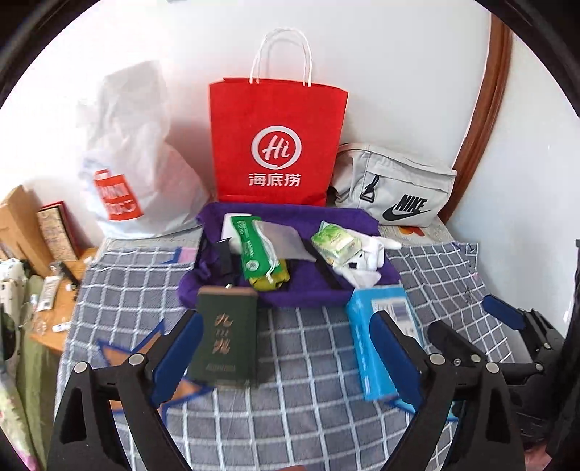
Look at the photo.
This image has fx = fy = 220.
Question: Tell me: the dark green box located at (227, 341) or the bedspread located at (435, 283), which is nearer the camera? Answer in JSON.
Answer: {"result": "dark green box"}

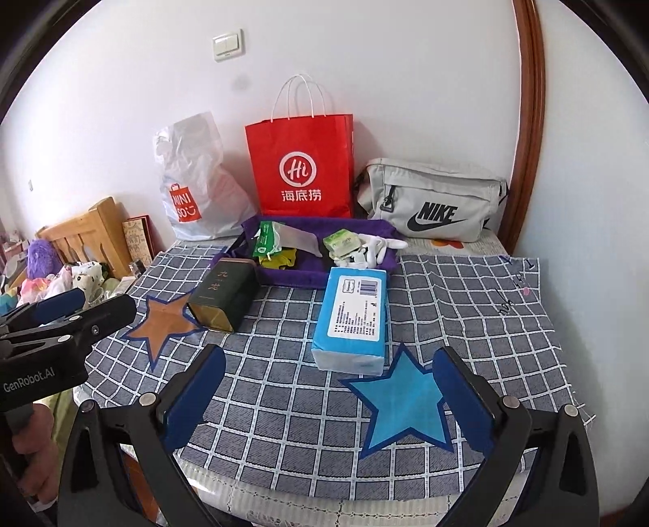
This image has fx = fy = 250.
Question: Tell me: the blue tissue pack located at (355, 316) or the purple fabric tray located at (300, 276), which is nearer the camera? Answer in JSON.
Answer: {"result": "blue tissue pack"}

